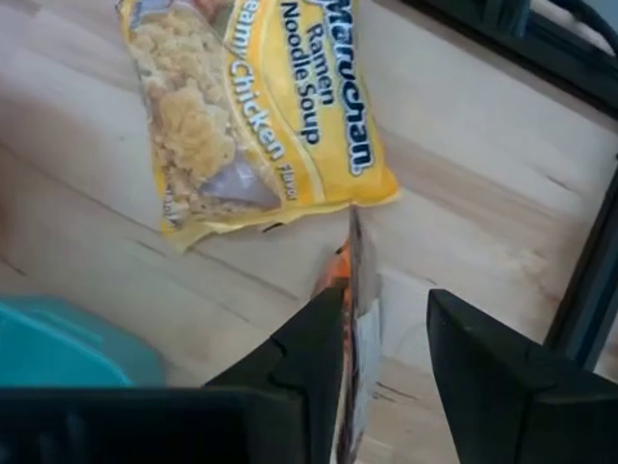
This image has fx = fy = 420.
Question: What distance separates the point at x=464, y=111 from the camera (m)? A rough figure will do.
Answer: 0.23 meters

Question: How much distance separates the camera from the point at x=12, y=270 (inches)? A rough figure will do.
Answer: 9 inches

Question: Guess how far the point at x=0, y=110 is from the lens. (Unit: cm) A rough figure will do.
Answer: 23 centimeters

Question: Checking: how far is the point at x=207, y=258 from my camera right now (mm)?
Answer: 227 millimeters

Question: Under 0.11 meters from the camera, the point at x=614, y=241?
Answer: no

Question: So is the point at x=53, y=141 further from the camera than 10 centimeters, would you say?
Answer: yes

